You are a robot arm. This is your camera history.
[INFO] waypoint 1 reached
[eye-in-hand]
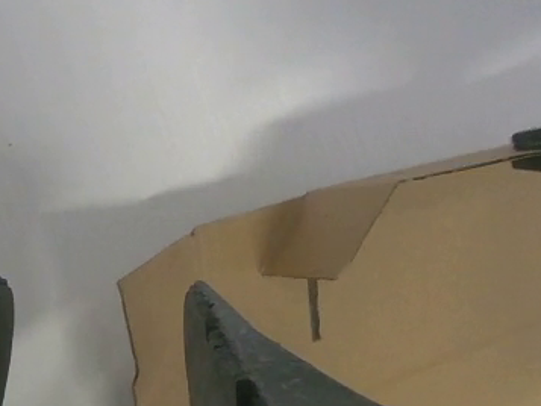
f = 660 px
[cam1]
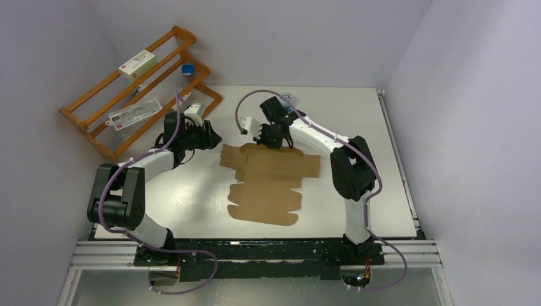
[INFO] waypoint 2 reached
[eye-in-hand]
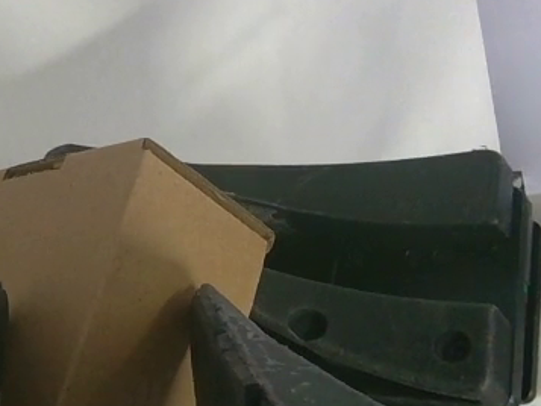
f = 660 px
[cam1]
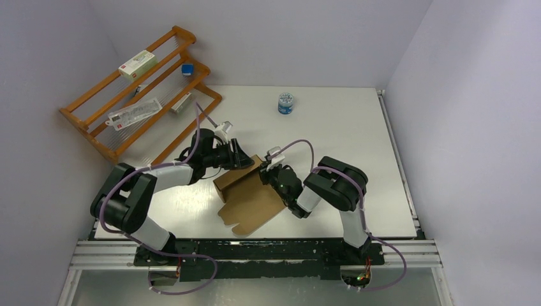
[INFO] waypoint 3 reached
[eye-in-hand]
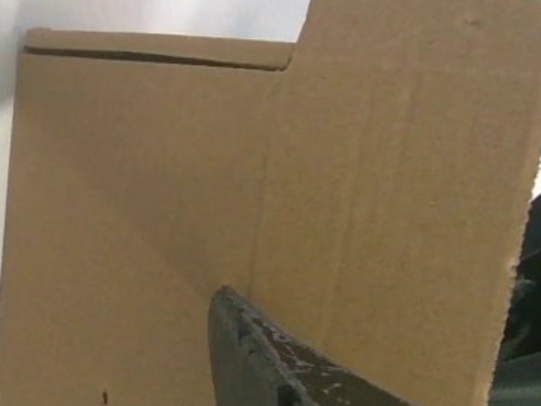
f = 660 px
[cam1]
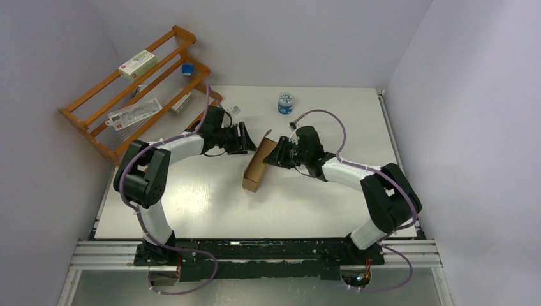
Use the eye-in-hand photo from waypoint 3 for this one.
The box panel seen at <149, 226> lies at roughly 157 mm from the camera.
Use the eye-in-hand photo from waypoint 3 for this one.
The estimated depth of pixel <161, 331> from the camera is 158 mm.
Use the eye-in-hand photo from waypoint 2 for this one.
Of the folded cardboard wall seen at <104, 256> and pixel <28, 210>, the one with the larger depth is pixel <28, 210>.
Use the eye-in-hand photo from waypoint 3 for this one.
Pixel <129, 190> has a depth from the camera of 160 mm.
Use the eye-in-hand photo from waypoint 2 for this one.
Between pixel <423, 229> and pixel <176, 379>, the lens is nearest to pixel <176, 379>.
